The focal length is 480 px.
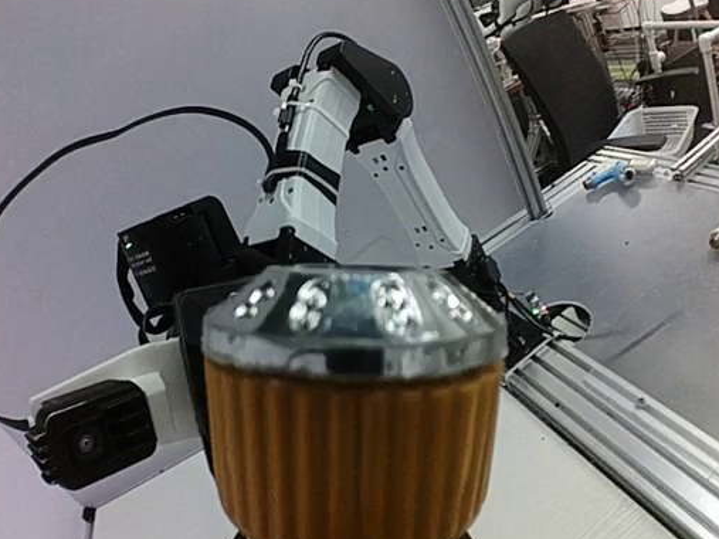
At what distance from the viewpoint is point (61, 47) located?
1.786ft

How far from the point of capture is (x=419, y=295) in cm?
6.2

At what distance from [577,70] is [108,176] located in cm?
141.1

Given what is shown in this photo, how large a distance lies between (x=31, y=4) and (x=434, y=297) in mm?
753

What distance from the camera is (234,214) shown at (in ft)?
2.334

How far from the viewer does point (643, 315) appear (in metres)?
0.556

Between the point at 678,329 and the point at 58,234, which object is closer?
the point at 678,329

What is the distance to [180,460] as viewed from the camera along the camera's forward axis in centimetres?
77.5

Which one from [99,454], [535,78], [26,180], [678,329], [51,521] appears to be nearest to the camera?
[99,454]

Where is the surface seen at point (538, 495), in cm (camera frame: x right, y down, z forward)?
(18.7, 23.8, 44.6)

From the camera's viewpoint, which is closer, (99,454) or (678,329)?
(99,454)

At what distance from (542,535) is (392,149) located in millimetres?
432

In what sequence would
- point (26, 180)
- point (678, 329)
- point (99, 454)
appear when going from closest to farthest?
point (99, 454)
point (678, 329)
point (26, 180)

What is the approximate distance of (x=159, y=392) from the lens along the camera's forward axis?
0.198 m

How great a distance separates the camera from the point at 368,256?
0.797 metres

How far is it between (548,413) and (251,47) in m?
0.631

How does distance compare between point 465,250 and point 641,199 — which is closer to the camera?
point 465,250

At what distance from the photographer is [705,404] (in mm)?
408

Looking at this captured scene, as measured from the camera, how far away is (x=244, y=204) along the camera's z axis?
2.335 ft

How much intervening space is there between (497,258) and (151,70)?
644 millimetres

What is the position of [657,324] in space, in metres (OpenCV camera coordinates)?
(0.378, 0.072, 0.532)

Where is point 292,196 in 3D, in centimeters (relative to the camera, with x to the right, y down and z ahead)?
(-5.1, -5.6, 36.5)

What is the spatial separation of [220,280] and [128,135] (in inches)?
18.09
